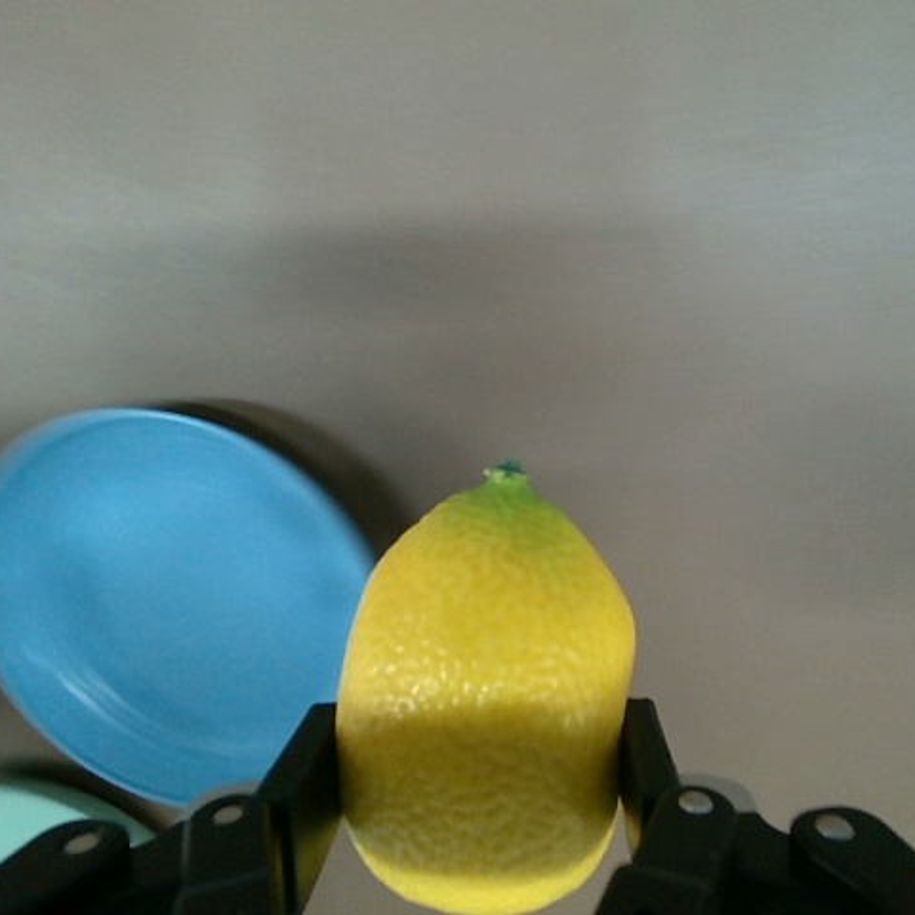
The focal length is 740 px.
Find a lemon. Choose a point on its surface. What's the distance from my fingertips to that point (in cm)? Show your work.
Where the fingertips would meet: pixel (482, 729), depth ≈ 16.4 cm
Lemon: pixel (490, 652), depth ≈ 13.9 cm
Ahead = object depth - fingertip depth = 13.9 - 16.4 = -2.5 cm
Right of the fingertips ≈ 0.3 cm
Down from the fingertips ≈ -2.4 cm
Distance = √(ahead² + right² + down²) = √((-2.5)² + 0.3² + (-2.4)²) = 3.5 cm
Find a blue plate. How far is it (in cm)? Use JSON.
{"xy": [164, 580], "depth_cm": 33.5}
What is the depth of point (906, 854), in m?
0.099
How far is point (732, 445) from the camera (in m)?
0.292
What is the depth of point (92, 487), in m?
0.323
